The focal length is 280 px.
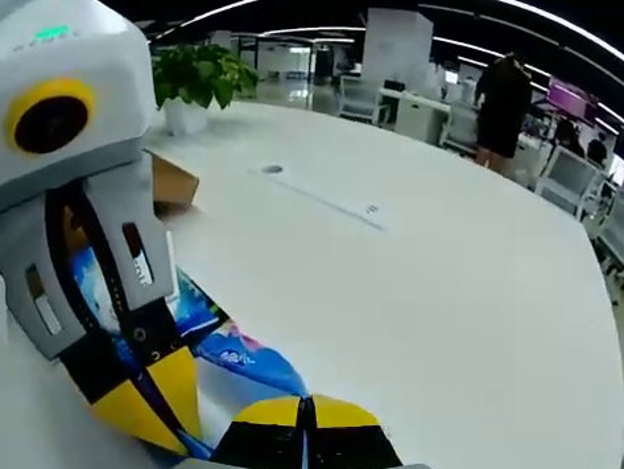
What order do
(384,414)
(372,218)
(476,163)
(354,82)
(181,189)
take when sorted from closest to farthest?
(384,414) < (181,189) < (372,218) < (476,163) < (354,82)

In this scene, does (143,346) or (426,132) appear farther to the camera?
(426,132)

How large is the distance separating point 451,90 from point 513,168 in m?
3.141

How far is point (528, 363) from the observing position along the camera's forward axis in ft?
0.660

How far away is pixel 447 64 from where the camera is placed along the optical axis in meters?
4.723

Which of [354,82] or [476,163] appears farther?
[354,82]

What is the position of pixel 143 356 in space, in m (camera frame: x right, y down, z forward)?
(-0.068, 0.047, 0.090)

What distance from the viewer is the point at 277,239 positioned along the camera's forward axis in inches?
13.39

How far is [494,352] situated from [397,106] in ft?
11.168

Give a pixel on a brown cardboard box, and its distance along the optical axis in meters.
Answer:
[170,179], 0.332 meters

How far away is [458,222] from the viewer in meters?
0.423

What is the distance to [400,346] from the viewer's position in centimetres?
22.3

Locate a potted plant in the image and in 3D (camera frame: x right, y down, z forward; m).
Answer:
[193,77], at (-0.320, -0.445, 0.636)

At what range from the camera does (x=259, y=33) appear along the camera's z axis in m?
5.215

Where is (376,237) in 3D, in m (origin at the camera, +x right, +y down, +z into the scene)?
(0.085, 0.003, 0.362)

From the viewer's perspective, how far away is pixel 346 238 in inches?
13.89

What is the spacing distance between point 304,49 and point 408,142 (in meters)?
5.843

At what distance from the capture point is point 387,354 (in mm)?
216

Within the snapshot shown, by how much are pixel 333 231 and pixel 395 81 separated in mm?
5378

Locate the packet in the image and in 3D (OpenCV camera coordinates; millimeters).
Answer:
(252, 367), at (-32, 72, 137)
